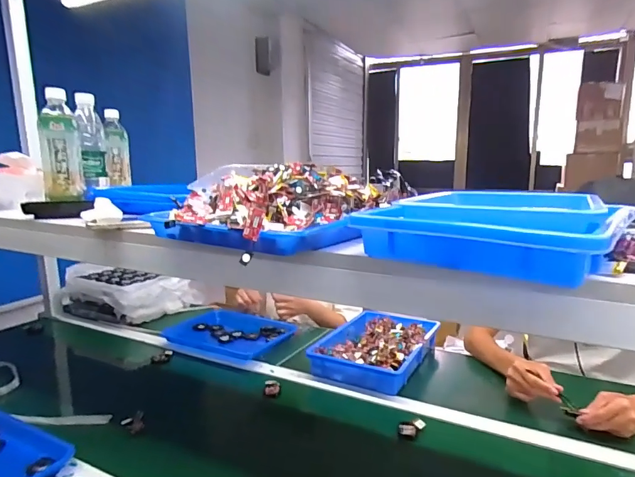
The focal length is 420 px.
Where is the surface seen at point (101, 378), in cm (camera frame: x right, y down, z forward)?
(-77.8, 50.7, 156.7)

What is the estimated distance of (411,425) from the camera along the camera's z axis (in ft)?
2.578

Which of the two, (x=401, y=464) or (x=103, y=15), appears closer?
(x=401, y=464)

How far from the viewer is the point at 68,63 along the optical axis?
1494 mm

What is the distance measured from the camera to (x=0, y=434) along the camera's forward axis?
792mm

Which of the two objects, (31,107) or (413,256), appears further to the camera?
(31,107)

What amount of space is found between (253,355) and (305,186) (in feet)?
2.244

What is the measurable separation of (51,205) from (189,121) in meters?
1.750

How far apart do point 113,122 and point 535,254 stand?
0.965 metres

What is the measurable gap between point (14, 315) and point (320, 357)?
1.576 metres

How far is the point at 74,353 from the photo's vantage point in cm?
146.5

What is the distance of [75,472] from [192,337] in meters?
0.484

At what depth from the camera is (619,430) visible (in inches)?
28.04

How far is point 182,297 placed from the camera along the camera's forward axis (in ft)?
4.656

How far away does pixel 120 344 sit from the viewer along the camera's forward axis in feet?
5.344

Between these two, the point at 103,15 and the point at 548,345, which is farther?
the point at 103,15

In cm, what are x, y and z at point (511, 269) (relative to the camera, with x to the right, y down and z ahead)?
(15.5, 2.5, 32.5)

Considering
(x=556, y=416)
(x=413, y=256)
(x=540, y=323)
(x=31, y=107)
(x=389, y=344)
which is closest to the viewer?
(x=413, y=256)

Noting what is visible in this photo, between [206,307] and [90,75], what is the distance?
3.153 ft

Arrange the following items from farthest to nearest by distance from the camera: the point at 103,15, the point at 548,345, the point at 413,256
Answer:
the point at 103,15, the point at 548,345, the point at 413,256

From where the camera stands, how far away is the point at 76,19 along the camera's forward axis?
61.49 inches

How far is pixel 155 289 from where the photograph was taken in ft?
4.428

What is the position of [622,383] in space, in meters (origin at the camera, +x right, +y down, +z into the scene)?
(0.760, 0.362, 0.992)
